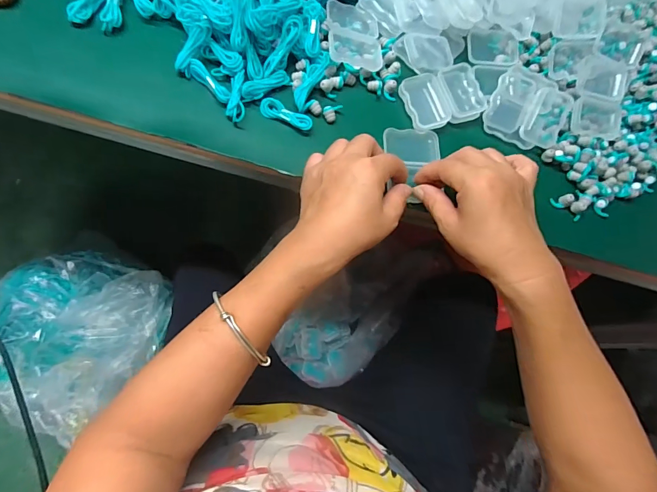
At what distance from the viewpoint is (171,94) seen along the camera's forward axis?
35.5 centimetres

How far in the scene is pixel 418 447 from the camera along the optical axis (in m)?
0.440

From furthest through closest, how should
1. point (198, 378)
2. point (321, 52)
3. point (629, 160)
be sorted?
point (629, 160)
point (321, 52)
point (198, 378)

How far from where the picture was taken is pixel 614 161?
41.0cm

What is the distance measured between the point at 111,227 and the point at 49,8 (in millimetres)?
905

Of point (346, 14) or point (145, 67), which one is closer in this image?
point (145, 67)

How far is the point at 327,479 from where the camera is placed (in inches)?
11.78

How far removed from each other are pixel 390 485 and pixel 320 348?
0.383m

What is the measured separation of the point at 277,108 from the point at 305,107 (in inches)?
1.10

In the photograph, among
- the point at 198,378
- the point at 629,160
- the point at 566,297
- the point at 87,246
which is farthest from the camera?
the point at 87,246

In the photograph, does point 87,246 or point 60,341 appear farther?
point 87,246

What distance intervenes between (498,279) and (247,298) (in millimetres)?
189

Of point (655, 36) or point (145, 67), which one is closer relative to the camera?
point (145, 67)

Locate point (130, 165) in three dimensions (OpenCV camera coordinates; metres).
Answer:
(-0.629, -0.255, 1.152)

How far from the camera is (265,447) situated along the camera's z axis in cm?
33.6

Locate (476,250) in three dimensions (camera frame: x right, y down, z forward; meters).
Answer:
(0.111, 0.003, 0.298)

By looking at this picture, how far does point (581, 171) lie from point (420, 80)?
0.619 ft

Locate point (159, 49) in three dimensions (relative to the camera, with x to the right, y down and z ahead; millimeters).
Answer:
(-165, -191, 356)

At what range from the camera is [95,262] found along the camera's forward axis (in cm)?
80.5

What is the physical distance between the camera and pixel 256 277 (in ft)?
0.938

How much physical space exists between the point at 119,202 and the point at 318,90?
1001 mm

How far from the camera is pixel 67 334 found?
761mm

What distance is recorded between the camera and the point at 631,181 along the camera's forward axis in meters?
0.419
